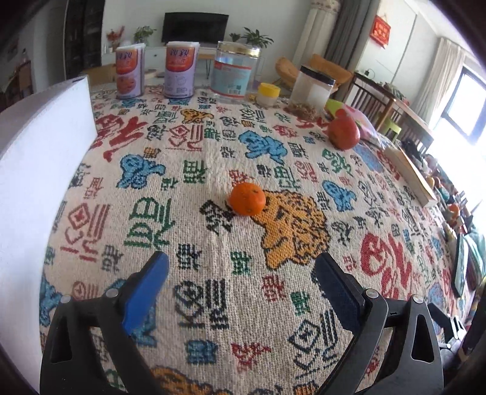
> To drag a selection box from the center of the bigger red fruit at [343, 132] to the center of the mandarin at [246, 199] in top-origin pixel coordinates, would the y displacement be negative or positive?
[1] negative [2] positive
2
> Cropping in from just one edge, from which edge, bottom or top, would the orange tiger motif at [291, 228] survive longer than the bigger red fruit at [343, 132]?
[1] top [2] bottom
1
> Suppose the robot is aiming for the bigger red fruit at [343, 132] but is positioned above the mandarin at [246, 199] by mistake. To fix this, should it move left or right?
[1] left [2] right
2
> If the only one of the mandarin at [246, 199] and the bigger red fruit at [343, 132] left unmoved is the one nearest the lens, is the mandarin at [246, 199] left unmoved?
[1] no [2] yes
2
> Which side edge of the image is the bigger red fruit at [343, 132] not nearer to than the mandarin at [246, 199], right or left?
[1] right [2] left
2
